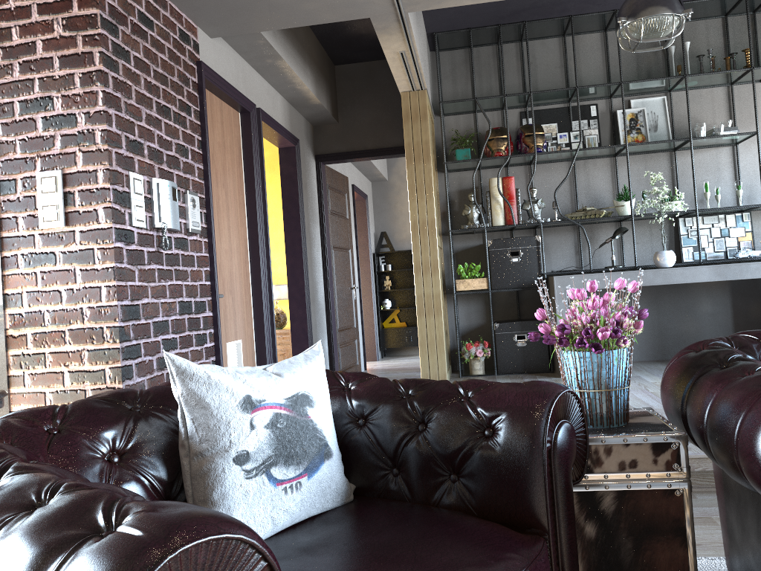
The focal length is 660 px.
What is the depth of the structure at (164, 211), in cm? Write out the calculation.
Edge pixels: (163, 179), (165, 238)
Real span ~ 31.1 cm
Span in the image = sqrt((165 - 163)**2 + (238 - 179)**2) = 59 px
Depth = focal length * real span / span in the image = 660 * 31.1 / 59 = 347.9 cm
